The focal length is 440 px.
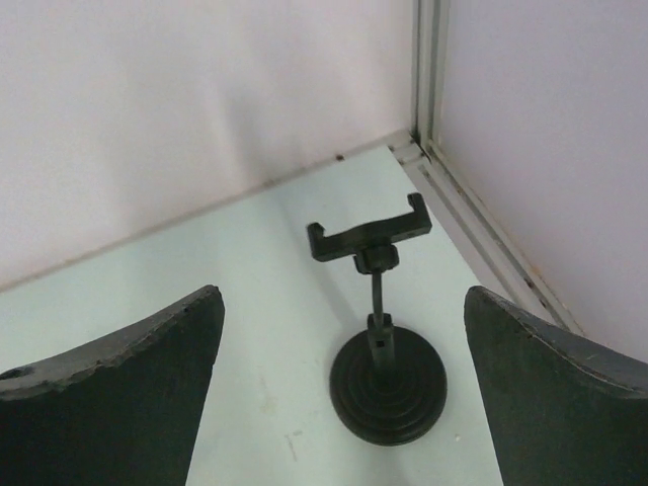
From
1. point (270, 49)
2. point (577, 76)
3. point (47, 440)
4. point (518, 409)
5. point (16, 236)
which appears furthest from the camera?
point (16, 236)

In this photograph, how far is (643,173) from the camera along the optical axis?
0.306 m

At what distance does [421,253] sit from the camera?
1.634 feet

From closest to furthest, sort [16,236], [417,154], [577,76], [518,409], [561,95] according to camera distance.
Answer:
[518,409] < [577,76] < [561,95] < [16,236] < [417,154]

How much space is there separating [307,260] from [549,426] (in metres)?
0.438

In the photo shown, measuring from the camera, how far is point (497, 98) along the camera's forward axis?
0.442 metres

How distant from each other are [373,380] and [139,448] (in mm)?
339

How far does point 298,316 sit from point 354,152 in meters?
0.259

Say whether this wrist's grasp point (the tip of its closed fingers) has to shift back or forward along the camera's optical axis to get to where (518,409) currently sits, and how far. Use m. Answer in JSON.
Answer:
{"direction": "back", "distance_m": 0.048}

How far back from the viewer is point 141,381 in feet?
0.306

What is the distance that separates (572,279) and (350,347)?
9.50 inches

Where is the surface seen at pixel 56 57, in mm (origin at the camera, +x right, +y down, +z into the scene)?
(-239, -166, 397)

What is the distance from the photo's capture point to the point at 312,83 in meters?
0.513

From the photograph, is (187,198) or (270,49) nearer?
(270,49)

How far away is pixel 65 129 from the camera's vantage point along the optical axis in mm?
448

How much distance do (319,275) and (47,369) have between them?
1.390 feet

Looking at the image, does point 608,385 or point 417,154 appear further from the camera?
point 417,154

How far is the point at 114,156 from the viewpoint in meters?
0.491

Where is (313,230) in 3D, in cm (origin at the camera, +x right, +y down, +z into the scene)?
(-0.7, -0.8, 28.4)

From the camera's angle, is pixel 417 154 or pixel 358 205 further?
pixel 417 154

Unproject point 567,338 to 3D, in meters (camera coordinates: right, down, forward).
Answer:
(0.054, 0.021, 0.093)

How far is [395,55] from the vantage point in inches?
20.64

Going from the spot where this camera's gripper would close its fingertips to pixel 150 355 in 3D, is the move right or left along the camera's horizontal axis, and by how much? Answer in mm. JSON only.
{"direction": "left", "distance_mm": 44}

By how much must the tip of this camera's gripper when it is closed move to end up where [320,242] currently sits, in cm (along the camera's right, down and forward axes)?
(-0.8, -1.8, 13.0)

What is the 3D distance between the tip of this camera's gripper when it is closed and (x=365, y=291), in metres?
0.339

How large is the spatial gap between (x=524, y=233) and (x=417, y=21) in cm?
27.3

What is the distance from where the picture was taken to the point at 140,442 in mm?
93
